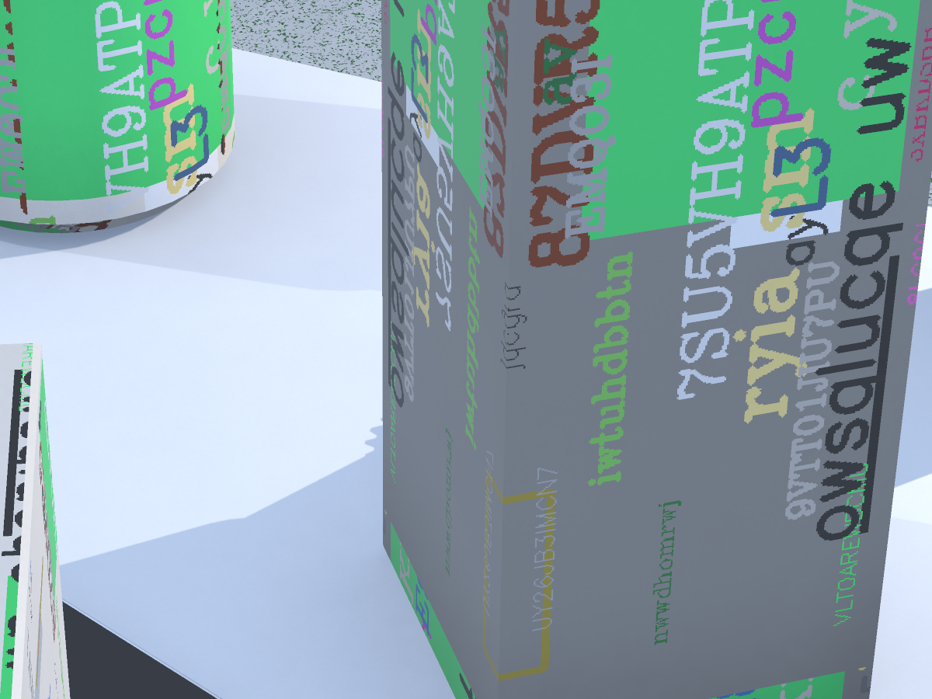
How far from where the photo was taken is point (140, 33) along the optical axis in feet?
2.096

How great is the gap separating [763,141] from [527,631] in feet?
0.318

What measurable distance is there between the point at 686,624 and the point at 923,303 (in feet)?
0.533

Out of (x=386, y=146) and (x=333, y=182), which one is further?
(x=333, y=182)

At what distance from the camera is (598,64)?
441 mm

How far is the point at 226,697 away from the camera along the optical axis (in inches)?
21.09

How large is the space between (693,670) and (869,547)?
38mm

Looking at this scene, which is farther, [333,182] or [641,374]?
[333,182]

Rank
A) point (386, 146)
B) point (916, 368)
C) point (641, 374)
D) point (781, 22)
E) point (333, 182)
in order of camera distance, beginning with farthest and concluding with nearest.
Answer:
point (333, 182) → point (916, 368) → point (386, 146) → point (641, 374) → point (781, 22)

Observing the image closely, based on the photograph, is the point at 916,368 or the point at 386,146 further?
the point at 916,368

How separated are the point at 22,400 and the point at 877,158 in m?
0.197

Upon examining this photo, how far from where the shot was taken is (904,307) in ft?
1.592

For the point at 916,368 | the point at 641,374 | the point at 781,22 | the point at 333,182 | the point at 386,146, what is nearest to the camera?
the point at 781,22

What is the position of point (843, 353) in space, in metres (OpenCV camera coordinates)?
(0.063, 0.001, 0.487)

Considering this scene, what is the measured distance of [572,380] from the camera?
1.549 ft

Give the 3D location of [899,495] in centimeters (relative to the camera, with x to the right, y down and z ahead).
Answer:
(8.7, 2.9, 58.9)

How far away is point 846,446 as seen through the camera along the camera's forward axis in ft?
1.635

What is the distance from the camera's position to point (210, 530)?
1.892 ft

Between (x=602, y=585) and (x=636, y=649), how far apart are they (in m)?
0.017

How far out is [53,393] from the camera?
61.5 cm

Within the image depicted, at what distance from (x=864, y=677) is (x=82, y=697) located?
0.140 meters

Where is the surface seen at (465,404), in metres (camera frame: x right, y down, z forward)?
(0.000, 0.009, 0.495)

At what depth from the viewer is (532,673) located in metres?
0.505
